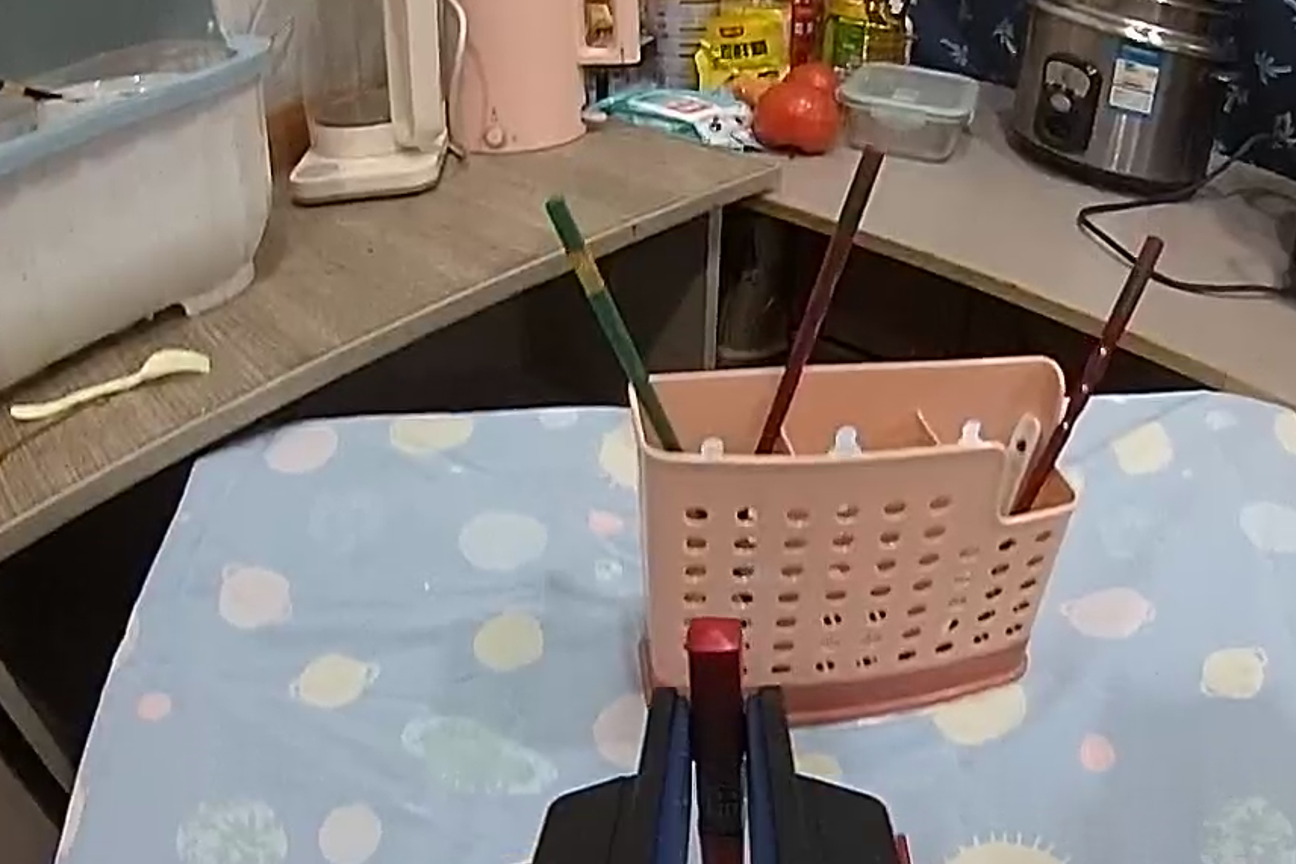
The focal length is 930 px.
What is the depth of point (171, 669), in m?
0.407
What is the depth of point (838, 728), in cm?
41.0
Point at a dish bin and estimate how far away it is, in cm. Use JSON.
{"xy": [871, 563], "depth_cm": 36.3}
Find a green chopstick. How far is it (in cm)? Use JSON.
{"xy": [560, 215], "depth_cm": 32.2}
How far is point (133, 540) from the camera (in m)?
0.531
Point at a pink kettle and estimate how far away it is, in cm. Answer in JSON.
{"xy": [527, 3], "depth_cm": 78.2}
